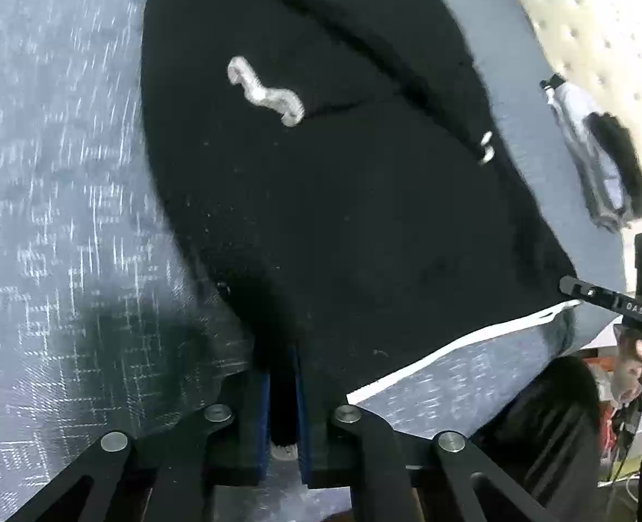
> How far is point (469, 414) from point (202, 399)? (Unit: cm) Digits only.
22.2
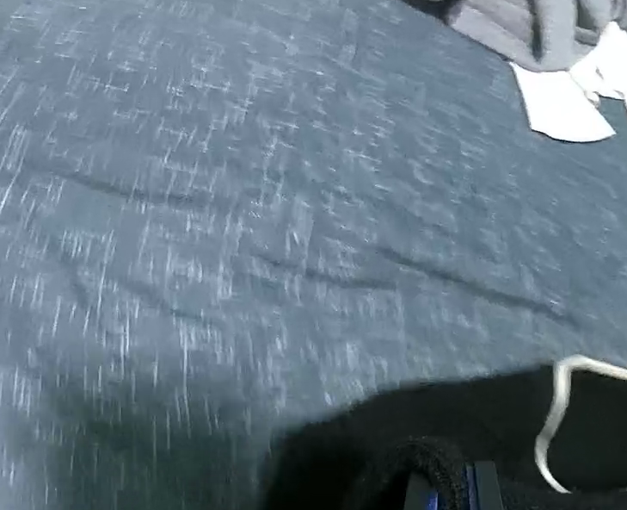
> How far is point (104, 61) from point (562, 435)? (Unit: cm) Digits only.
32.7
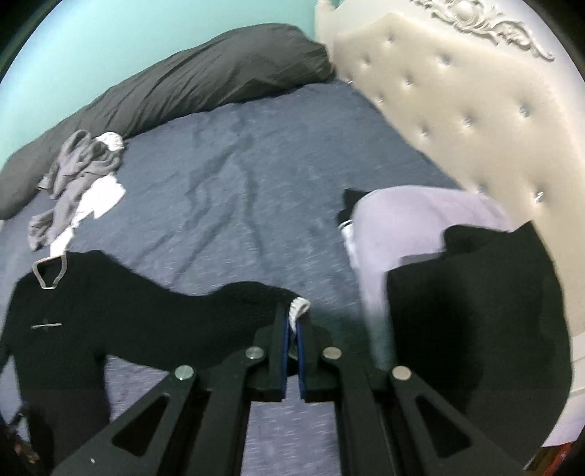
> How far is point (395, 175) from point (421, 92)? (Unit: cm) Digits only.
24.6
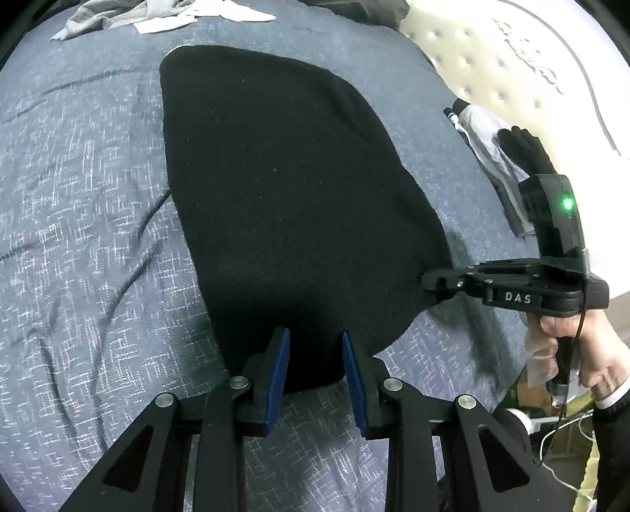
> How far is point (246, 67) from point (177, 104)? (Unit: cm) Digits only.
8.9
